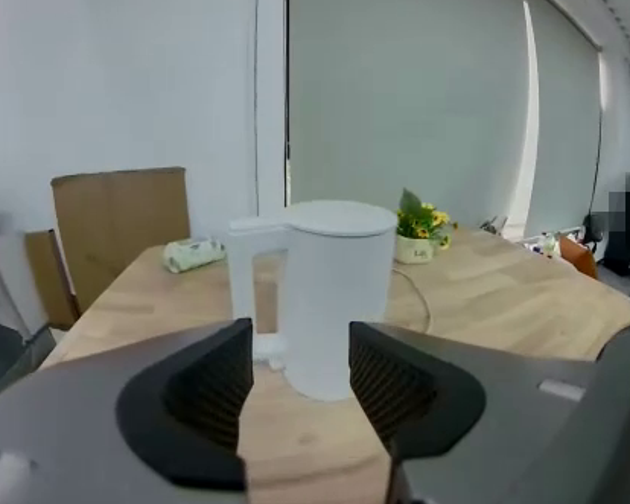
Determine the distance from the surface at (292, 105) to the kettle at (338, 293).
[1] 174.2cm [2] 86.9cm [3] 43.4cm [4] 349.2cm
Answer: 2
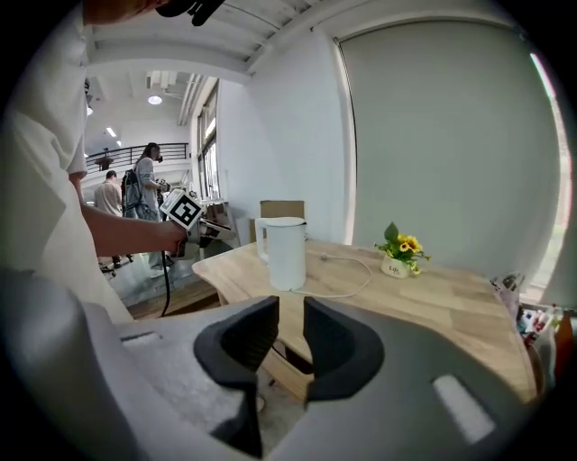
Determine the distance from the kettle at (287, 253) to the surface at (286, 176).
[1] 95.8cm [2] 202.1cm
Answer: 1
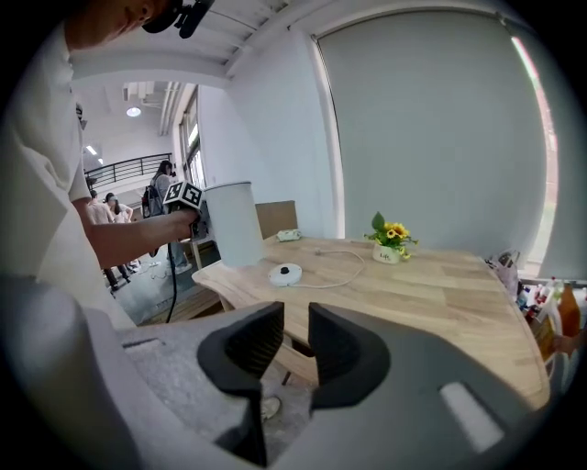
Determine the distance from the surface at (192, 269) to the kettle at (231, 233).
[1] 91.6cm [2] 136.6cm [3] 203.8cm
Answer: 3
